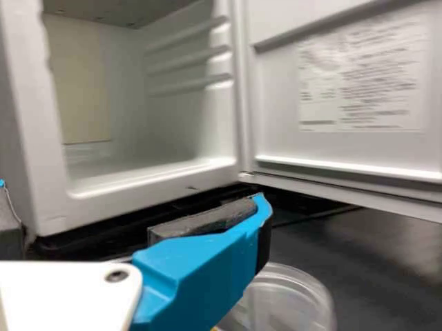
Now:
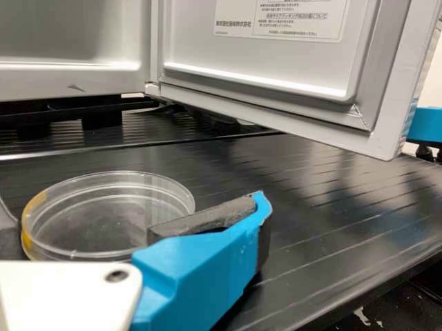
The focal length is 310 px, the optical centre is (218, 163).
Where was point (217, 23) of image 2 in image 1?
[303, 122]
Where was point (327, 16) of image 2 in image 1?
[407, 112]
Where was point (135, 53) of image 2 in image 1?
[230, 150]
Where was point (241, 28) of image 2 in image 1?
[325, 125]
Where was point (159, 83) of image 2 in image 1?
[252, 172]
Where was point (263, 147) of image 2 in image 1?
[362, 223]
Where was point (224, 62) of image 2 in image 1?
[313, 153]
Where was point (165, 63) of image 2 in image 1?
[256, 156]
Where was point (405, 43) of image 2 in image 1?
out of view
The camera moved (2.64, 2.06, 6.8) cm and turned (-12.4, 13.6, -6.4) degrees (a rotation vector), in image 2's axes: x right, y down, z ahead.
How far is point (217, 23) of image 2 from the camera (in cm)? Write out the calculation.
Same point in image 1: (303, 122)
Lens distortion: small
With the camera's turn undone = (303, 122) rotated by (12.4, -13.6, 6.4) degrees = (237, 59)
Shift in y = 59 - 23 = 36 px
Pixels from centre = 59 - 163 = -104 px
Depth = (focal length · move down - pixels from centre · move ahead) / shift = (310 · 2.06 - (-104) · 6.8) / 36 = (638.6 - (-707.2)) / 36 = 1345.8 / 36 = 37.4 cm
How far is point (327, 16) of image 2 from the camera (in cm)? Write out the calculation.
Same point in image 1: (407, 112)
Lens distortion: small
With the camera's turn undone = (407, 112) rotated by (12.4, -13.6, 6.4) degrees = (332, 66)
Shift in y = 66 - 16 = 50 px
Pixels from centre = 66 - 163 = -97 px
Depth = (focal length · move down - pixels from centre · move ahead) / shift = (310 · 2.06 - (-97) · 6.8) / 50 = (638.6 - (-659.6)) / 50 = 1298.2 / 50 = 26.0 cm
